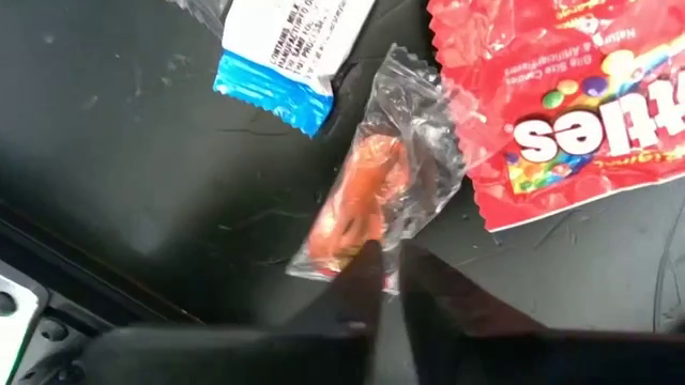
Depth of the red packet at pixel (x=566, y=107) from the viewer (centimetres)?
8.1
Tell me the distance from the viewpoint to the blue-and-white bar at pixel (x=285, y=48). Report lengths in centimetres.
8.7
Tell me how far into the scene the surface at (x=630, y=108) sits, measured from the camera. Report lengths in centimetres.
7.9
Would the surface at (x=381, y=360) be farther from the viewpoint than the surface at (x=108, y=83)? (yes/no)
Yes
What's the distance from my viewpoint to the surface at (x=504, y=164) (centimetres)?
8.9
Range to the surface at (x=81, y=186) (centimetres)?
11.8
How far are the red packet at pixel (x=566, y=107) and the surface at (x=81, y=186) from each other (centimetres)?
14.9
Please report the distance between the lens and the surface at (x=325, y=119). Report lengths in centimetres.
10.1
